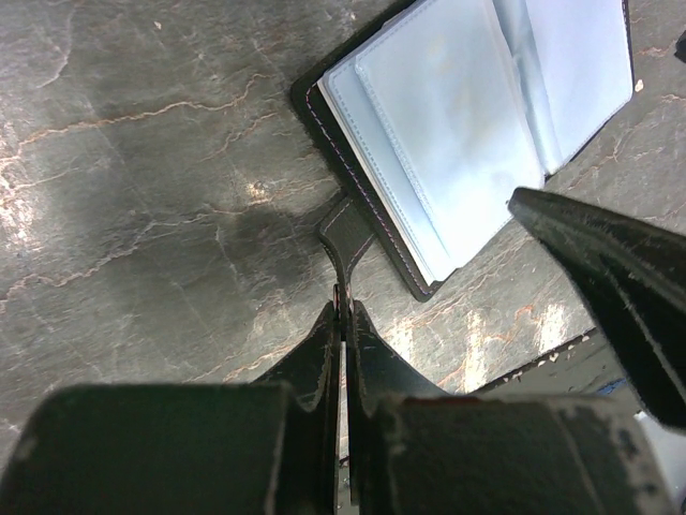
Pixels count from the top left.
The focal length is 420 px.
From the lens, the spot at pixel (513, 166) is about 17.4cm away.
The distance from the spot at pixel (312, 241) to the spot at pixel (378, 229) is 2.5cm.
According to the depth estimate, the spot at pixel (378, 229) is 15.6cm from the camera.
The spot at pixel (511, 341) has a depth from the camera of 23.5cm.
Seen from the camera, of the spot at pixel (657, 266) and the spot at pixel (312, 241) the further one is the spot at pixel (312, 241).
